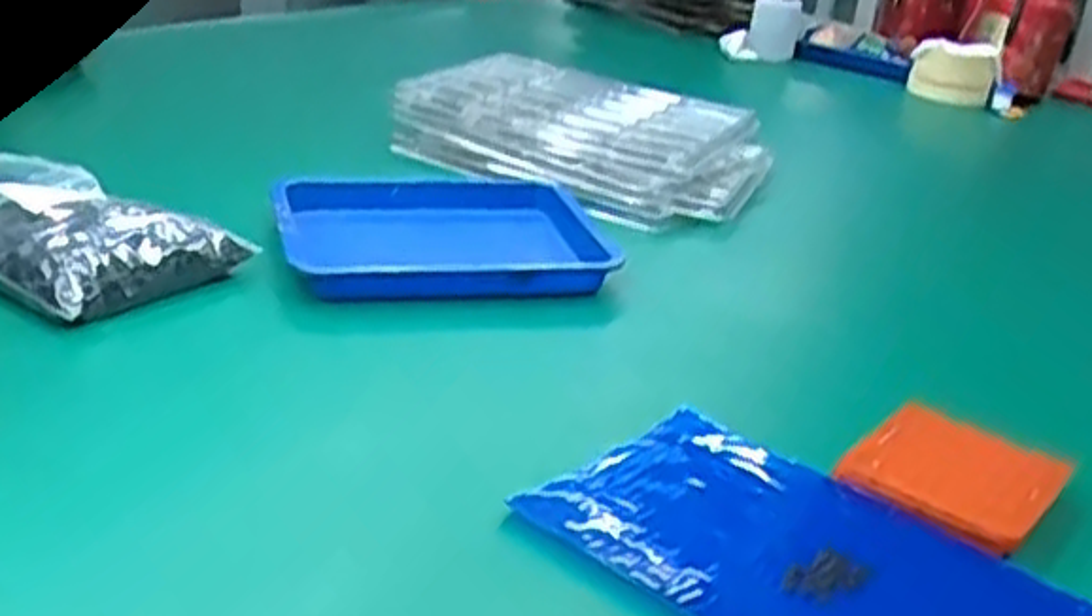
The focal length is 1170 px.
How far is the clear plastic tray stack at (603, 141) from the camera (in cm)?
100.6
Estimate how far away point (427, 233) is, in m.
0.77
